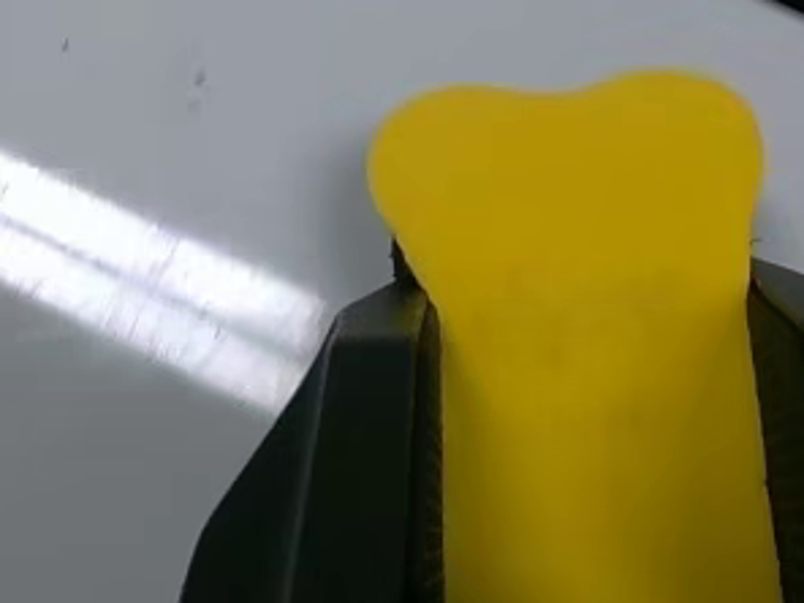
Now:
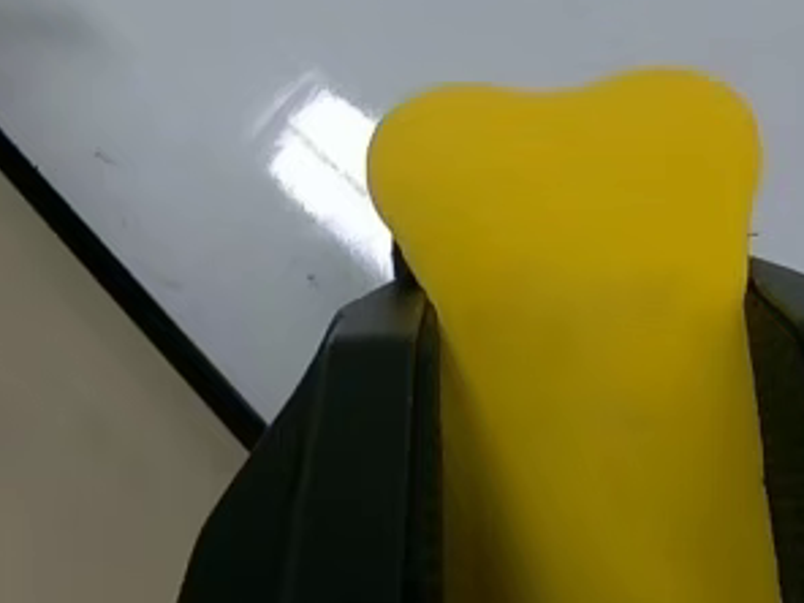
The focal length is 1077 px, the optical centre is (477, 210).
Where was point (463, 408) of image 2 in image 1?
moved
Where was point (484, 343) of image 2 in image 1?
moved
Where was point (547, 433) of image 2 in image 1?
moved
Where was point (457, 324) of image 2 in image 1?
moved
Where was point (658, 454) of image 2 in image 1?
moved
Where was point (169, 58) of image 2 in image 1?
out of view
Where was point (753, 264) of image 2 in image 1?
on the gripper
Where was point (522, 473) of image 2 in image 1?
moved
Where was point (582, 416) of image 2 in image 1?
moved
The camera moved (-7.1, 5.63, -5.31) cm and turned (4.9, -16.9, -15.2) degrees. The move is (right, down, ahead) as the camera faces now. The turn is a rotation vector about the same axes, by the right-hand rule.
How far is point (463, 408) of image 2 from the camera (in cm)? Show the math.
In image 1: it moved, so can't triangulate
Depth by eye ≈ 9.1 cm
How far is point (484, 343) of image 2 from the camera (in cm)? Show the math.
In image 1: it moved, so can't triangulate
Depth by eye ≈ 9.3 cm
